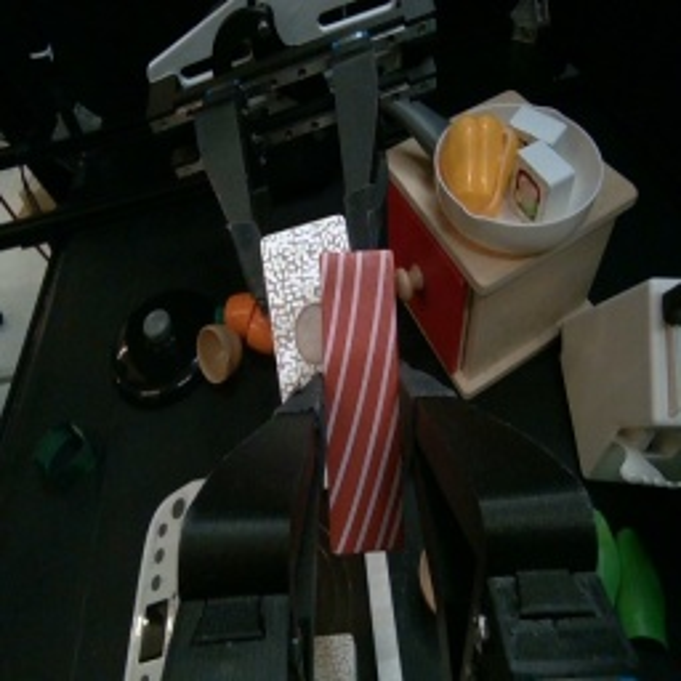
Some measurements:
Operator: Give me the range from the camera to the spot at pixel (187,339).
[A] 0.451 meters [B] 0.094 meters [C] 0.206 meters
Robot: A
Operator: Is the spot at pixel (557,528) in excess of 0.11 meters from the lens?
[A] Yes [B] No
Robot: B
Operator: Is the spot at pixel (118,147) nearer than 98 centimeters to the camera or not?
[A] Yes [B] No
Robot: A
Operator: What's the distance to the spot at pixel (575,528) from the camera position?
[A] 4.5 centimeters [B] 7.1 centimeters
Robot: B
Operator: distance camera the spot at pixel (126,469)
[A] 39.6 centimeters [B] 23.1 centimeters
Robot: A
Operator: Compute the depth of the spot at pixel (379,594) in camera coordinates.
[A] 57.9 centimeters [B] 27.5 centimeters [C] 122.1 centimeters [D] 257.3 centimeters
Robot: B
